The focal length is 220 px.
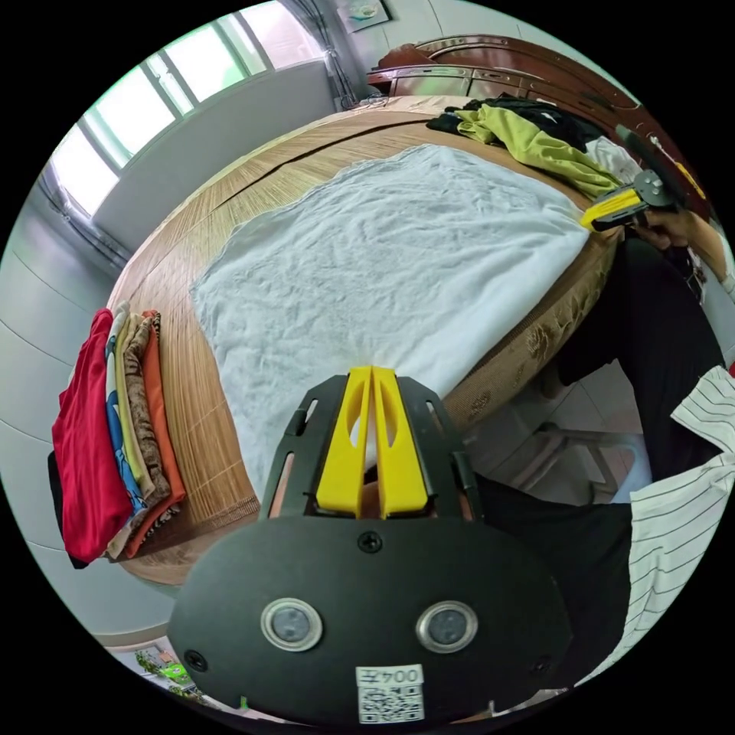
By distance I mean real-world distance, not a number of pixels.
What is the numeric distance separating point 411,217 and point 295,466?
0.363 m

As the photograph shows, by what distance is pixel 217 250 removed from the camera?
406 mm

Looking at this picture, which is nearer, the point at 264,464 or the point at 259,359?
the point at 264,464

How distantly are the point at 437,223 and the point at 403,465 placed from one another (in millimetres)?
340

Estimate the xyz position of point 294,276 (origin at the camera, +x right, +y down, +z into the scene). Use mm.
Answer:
(-110, -143, 289)

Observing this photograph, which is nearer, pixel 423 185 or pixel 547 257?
pixel 547 257

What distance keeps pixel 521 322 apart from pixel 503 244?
0.427 ft

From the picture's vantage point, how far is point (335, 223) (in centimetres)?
31.8

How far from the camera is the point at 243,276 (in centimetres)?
30.4

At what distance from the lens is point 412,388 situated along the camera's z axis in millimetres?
105

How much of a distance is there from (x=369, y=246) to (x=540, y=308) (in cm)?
25.1

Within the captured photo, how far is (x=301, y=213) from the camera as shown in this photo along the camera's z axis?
351 mm

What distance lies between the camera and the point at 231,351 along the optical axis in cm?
25.8

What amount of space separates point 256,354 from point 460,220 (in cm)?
35.5

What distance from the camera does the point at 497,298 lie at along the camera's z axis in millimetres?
207

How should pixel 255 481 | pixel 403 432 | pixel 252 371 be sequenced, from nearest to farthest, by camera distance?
pixel 403 432 < pixel 255 481 < pixel 252 371

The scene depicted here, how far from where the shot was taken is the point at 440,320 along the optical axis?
227mm

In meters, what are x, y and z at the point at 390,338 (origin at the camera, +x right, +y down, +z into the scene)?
(0.024, -0.039, 0.237)

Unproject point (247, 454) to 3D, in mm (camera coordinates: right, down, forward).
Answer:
(-128, 85, 196)

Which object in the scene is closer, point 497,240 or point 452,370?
point 452,370

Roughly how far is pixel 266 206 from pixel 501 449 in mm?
1212

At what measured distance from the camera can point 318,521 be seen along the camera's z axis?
1.96 inches

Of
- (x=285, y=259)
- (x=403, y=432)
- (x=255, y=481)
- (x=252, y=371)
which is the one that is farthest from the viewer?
(x=285, y=259)
